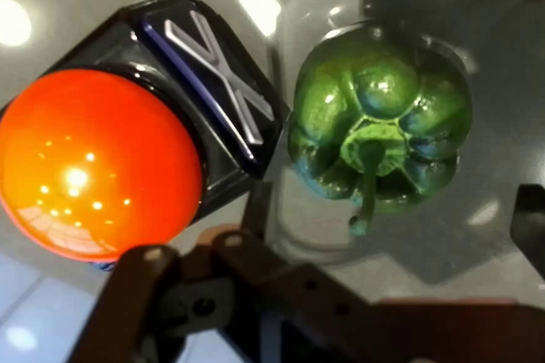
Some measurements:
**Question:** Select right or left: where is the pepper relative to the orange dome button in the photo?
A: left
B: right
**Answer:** B

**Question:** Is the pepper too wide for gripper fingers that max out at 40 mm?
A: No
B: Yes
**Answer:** B

